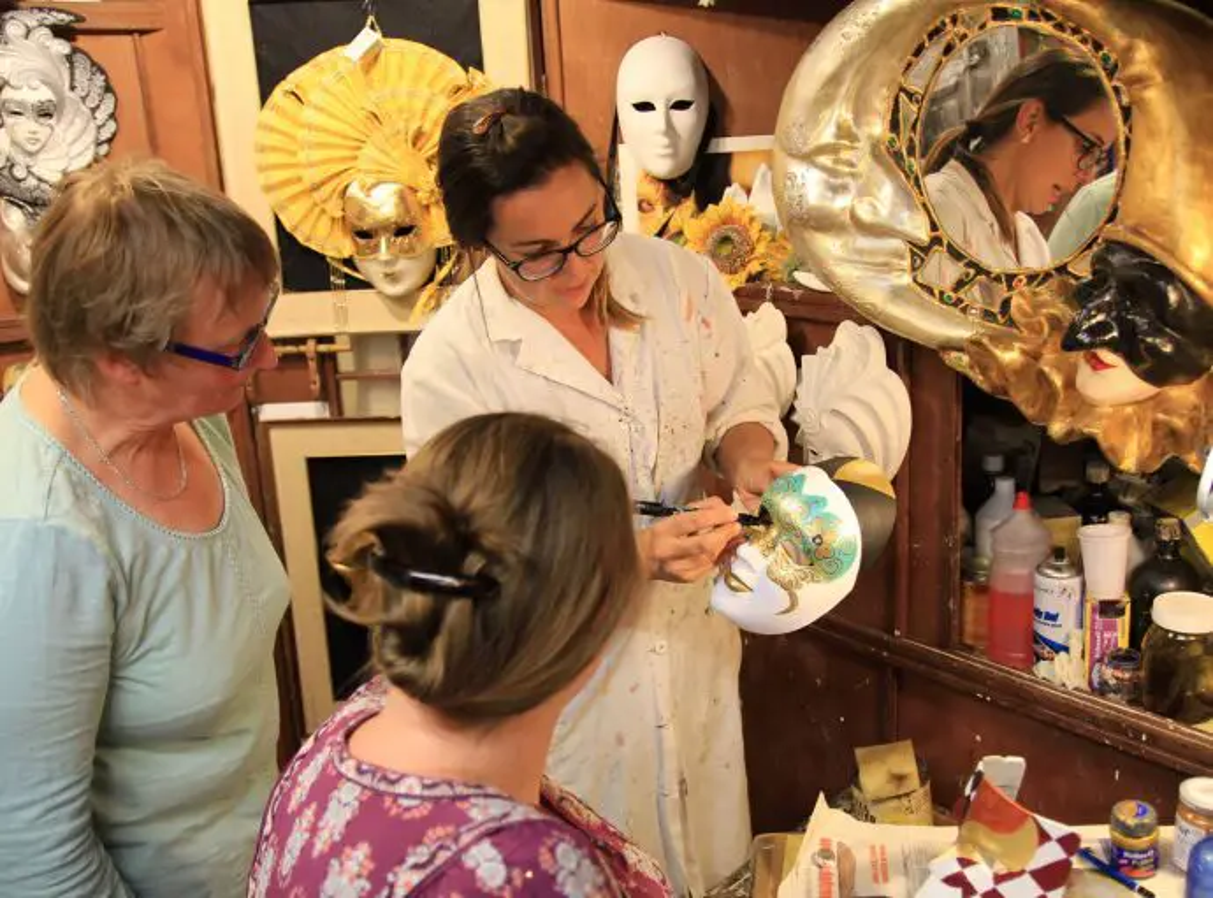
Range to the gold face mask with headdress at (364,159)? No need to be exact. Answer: 283 centimetres
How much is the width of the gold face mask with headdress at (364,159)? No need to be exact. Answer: 29 centimetres
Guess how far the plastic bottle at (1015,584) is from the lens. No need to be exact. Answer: 216 centimetres
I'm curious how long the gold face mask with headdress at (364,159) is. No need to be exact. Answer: 43 centimetres
